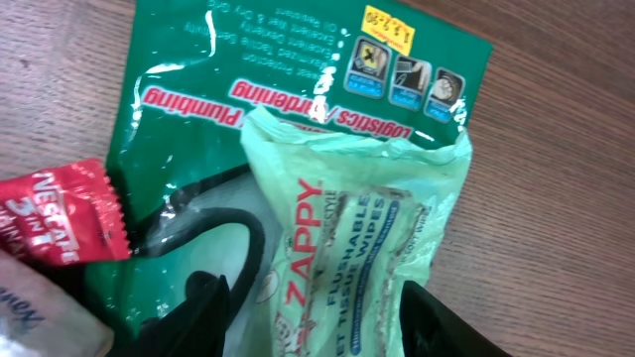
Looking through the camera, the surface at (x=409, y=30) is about 0.125 meters away.
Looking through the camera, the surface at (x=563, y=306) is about 0.170 meters away.
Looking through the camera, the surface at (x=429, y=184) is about 0.097 meters away.
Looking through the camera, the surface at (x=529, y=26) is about 0.159 meters away.
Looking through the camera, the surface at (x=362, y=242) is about 0.088 meters away.
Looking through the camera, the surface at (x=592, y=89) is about 0.170 meters away.
